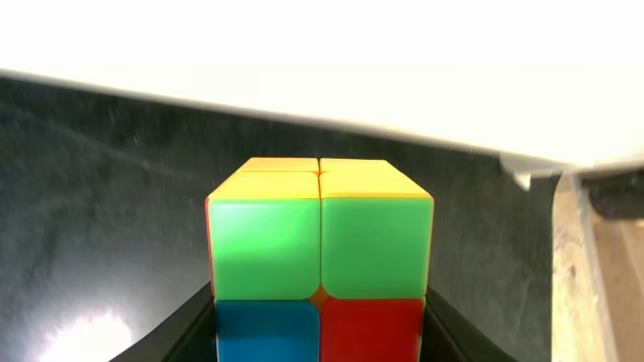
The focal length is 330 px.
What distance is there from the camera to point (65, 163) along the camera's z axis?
227mm

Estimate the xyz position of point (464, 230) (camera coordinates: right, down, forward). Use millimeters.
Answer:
(132, 43, 301)

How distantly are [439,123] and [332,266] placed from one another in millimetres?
162

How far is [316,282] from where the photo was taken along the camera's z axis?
7.6 cm

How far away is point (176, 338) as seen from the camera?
0.222 feet

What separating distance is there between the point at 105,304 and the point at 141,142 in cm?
11.4

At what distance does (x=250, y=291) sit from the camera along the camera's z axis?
0.076 meters

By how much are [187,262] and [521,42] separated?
0.938 feet

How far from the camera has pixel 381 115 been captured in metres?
0.198

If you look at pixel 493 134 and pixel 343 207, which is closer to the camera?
pixel 343 207

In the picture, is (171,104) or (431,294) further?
(171,104)

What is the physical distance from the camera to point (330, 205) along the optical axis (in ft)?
0.236

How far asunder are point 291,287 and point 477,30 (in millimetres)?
226

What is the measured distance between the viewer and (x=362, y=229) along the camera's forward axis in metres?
0.073

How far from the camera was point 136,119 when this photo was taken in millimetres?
240

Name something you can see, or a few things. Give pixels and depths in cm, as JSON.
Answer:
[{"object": "colourful puzzle cube", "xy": [320, 246], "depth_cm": 7.4}]

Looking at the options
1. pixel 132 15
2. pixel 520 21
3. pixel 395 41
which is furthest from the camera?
pixel 520 21

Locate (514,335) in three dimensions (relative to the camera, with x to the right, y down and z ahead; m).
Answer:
(0.180, 0.140, 0.304)
